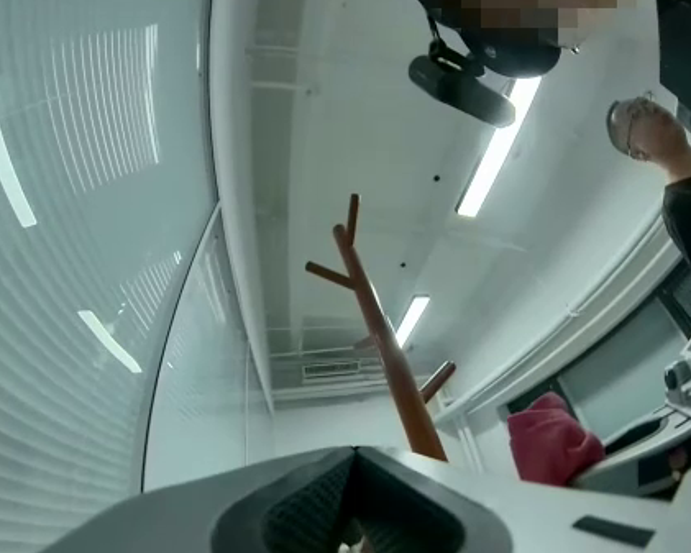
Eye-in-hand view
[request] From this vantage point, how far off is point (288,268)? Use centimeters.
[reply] 245.1cm
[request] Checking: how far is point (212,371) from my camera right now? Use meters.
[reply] 0.878m
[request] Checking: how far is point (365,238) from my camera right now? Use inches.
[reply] 94.5in
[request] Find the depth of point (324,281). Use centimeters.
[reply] 263.2cm
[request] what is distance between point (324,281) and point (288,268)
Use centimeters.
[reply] 41.0cm
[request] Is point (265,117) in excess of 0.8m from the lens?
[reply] Yes
